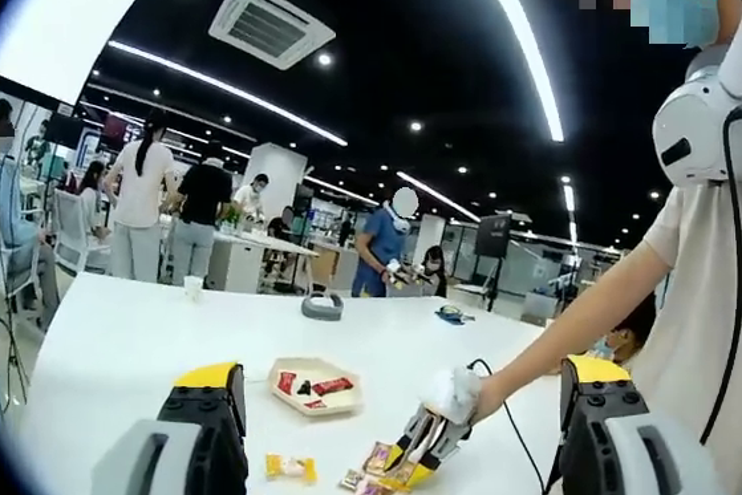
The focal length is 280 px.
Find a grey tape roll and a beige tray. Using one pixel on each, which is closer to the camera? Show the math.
Grey tape roll: at (316, 311), depth ≈ 102.7 cm
Beige tray: at (311, 369), depth ≈ 59.7 cm
Comparison: 59.7 < 102.7
Closer: beige tray
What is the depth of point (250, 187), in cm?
383.5
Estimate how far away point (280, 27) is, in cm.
161.7
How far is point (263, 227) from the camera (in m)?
4.081
